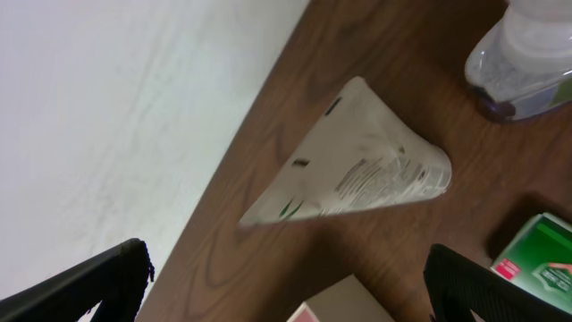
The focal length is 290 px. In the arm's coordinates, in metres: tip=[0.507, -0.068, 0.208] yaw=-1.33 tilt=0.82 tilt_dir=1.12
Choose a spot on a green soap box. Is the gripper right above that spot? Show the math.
Green soap box: pixel (533, 263)
Spot straight below the gripper: (437, 210)
Offset right in the picture ≈ 0.065 m
Offset up in the picture ≈ -0.029 m
Picture right, in the arm's axes = (cos(yaw), sin(yaw)) = (cos(-1.33), sin(-1.33)) = (0.238, -0.971)
Picture up, in the arm's axes = (-sin(yaw), cos(yaw)) = (0.971, 0.238)
Move = offset right · picture right + offset up · picture up = 0.065 · (0.238, -0.971) + (-0.029) · (0.971, 0.238) = (-0.013, -0.070) m
Target = tip + move = (0.507, -0.068) + (-0.013, -0.070) = (0.494, -0.138) m
Distance to move = √((-0.013)² + (-0.070)²) = 0.071 m
Lined up (within 0.02 m)? 0.071 ≥ 0.02, so no
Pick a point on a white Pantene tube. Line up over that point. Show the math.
White Pantene tube: pixel (362, 165)
Spot straight below the gripper: (437, 210)
Offset right in the picture ≈ 0.005 m (as if seen from straight overhead; perspective puts the point's pixel left of the landing spot)
Offset up in the picture ≈ 0.035 m
Picture right, in the arm's axes = (cos(yaw), sin(yaw)) = (cos(-1.33), sin(-1.33)) = (0.238, -0.971)
Picture up, in the arm's axes = (-sin(yaw), cos(yaw)) = (0.971, 0.238)
Move = offset right · picture right + offset up · picture up = 0.005 · (0.238, -0.971) + 0.035 · (0.971, 0.238) = (0.035, 0.003) m
Target = tip + move = (0.507, -0.068) + (0.035, 0.003) = (0.542, -0.065) m
Distance to move = √(0.035² + 0.003²) = 0.035 m
Lined up before the move (within 0.02 m)? 0.035 ≥ 0.02, so no
